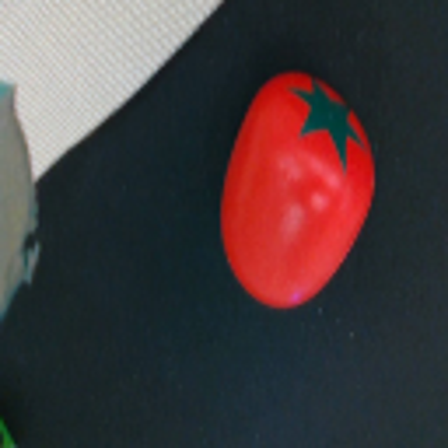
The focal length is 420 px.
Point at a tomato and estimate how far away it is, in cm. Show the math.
Position in the image: (295, 183)
Opposite edges: (228, 164), (363, 222)
Size in pixels = √((363 − 228)² + (222 − 164)²) = 147 px
Real size ≈ 4.7 cm
Depth = focal length × real size ÷ size in pixels = 420 × 4.7 ÷ 147 = 13.4 cm
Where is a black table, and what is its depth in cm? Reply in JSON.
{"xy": [124, 334], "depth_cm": 19.0}
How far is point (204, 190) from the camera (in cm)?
16.0
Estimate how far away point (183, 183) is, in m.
0.16
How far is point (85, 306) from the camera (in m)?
0.18
